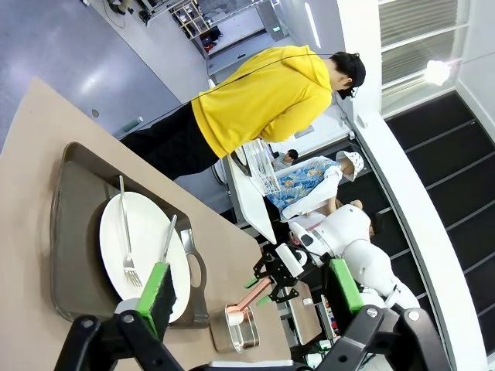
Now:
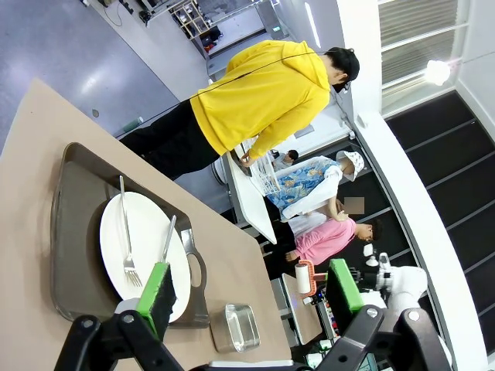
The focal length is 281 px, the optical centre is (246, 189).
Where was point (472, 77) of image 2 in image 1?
[472, 78]
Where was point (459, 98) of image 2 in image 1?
[459, 98]
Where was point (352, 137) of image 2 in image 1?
[352, 137]
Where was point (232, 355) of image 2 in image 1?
[232, 356]
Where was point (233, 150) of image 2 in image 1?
[233, 151]
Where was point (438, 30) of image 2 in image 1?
[439, 30]
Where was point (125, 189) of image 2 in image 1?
[125, 189]
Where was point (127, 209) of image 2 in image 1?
[127, 210]
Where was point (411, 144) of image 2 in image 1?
[411, 145]
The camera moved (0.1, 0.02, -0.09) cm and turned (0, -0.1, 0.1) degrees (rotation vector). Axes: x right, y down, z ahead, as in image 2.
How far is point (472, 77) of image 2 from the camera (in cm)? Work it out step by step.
Match in image 1: (472, 78)
Lens distortion: too large to triangulate
Depth ≈ 289.8 cm
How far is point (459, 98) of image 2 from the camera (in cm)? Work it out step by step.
Match in image 1: (459, 98)
Lens distortion: too large to triangulate
Depth ≈ 339.1 cm
